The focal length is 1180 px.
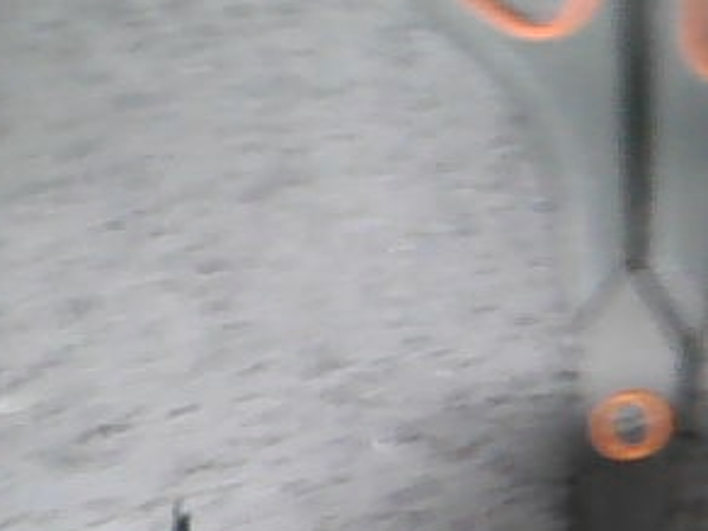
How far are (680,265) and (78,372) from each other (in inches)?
3.94

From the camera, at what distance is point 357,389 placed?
0.198 meters

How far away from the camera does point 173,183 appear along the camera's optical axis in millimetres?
206

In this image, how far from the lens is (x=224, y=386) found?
201 millimetres

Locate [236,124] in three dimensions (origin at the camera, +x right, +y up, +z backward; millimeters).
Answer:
(-19, 24, -206)

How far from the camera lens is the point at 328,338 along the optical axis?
200mm

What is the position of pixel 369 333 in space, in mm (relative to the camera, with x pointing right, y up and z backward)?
(3, -11, -199)

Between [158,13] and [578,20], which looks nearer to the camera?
[578,20]

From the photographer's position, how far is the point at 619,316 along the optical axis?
0.187 meters

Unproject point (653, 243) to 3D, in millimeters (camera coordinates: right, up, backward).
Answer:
(48, 4, -185)

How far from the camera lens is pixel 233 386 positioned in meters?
0.201

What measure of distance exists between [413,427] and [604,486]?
3.3 cm

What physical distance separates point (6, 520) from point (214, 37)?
0.284 ft

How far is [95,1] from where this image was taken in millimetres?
212

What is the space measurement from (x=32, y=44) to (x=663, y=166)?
10.8cm

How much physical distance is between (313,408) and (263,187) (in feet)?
0.125

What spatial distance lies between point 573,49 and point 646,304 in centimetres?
4.2

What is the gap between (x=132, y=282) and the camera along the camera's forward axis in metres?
0.205

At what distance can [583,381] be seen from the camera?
191 millimetres
